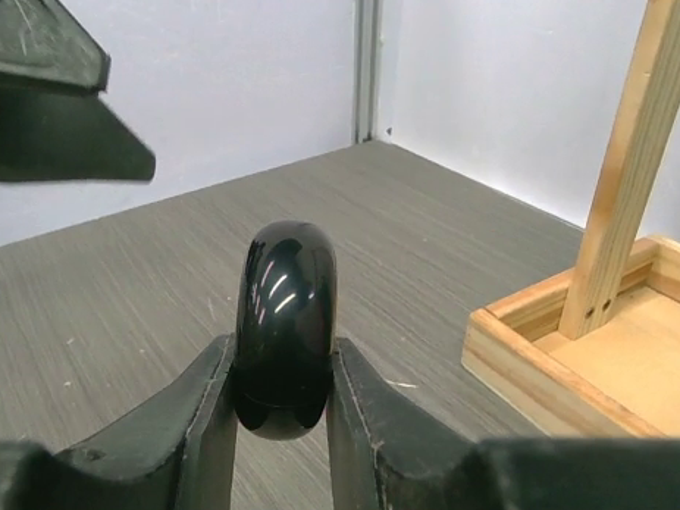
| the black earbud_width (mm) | 20 |
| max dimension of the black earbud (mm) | 46 |
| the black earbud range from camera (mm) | 111 |
